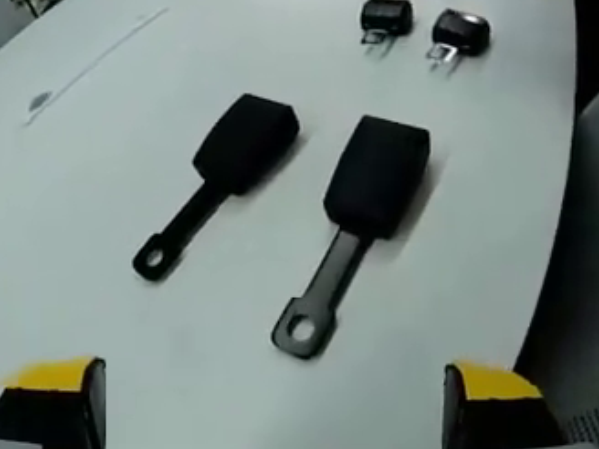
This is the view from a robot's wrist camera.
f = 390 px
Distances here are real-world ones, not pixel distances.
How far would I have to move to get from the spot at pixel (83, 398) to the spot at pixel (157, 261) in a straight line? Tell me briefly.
Looks like 179mm.
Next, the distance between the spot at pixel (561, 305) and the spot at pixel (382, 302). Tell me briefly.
About 122mm apart.
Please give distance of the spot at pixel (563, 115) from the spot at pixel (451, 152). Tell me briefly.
About 112mm, straight-line.
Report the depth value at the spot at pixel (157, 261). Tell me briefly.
Around 253mm.
